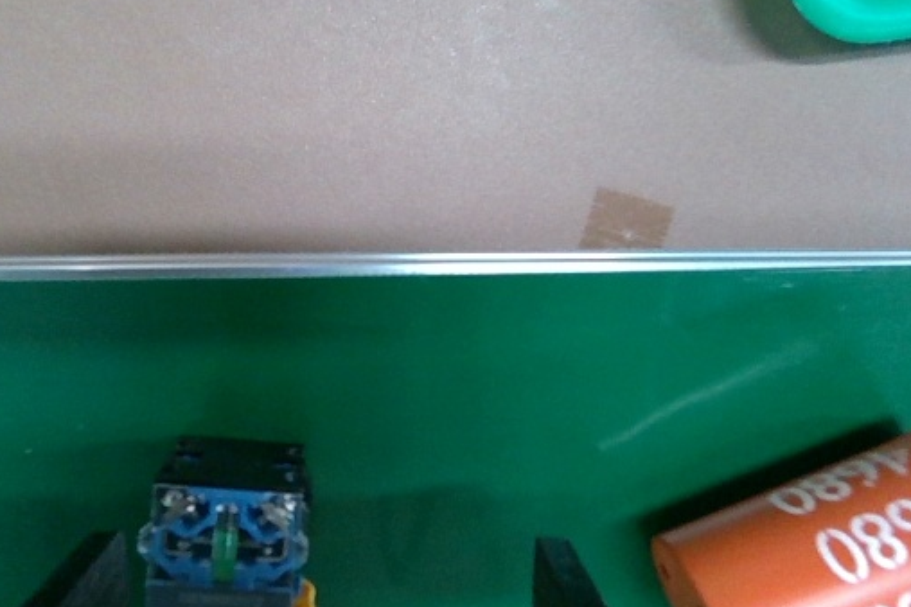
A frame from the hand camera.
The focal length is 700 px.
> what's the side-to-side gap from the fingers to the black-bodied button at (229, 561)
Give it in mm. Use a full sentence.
The horizontal offset in the image from the tool tip to the black-bodied button at (229, 561) is 22 mm left.
